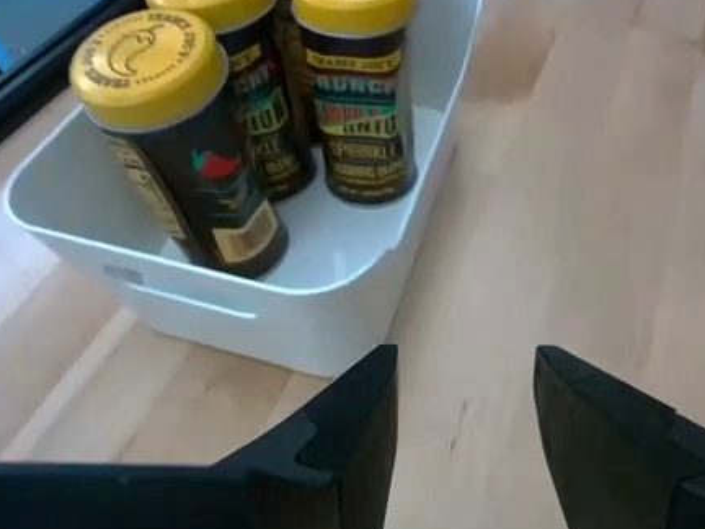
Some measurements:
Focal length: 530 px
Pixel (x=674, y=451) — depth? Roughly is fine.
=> about 6 cm
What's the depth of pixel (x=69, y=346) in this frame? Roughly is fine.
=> about 25 cm
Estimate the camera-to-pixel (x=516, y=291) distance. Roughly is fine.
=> about 24 cm
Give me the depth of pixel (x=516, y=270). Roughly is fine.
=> about 25 cm
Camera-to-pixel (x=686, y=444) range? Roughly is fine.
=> about 6 cm
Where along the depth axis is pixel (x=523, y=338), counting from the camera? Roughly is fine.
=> about 23 cm
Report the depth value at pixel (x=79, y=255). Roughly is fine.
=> about 19 cm
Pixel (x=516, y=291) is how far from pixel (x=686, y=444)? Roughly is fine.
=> about 19 cm
